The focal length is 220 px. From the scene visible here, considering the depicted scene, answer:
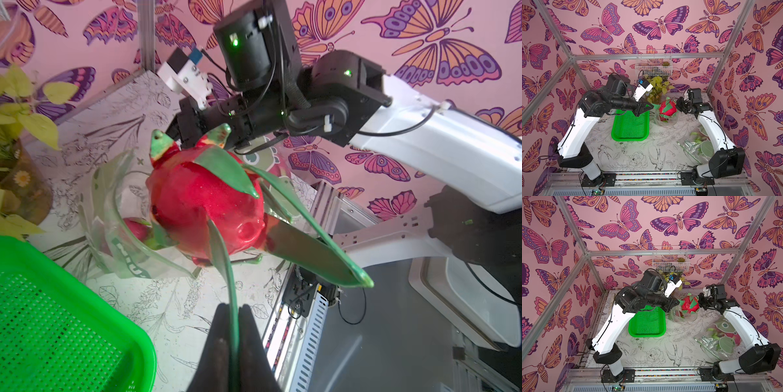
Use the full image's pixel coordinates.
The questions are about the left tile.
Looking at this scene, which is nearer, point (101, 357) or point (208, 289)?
point (101, 357)

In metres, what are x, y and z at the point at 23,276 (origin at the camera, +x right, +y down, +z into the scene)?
(-0.453, 0.145, 0.369)

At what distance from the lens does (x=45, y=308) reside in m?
0.364

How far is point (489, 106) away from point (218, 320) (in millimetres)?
652

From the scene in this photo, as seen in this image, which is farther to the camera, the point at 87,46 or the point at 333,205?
the point at 333,205

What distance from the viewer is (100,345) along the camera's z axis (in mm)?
379

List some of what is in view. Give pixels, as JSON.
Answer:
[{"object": "clear bag", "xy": [115, 217]}, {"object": "smaller fruit", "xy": [135, 229]}, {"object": "red fruit", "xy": [202, 210]}]

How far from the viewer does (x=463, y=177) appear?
0.254 m

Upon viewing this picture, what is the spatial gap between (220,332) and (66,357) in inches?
19.20

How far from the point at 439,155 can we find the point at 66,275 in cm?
53.1

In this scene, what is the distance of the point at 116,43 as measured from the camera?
59.0 centimetres

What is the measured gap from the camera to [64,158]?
1.600 ft

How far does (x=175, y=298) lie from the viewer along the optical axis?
1.530 feet

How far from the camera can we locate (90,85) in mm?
580

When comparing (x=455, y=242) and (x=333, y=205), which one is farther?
(x=333, y=205)

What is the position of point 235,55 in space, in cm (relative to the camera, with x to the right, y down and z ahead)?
(-2.6, -12.6, 20.7)

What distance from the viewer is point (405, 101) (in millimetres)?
228

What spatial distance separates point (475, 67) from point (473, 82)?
2.6cm
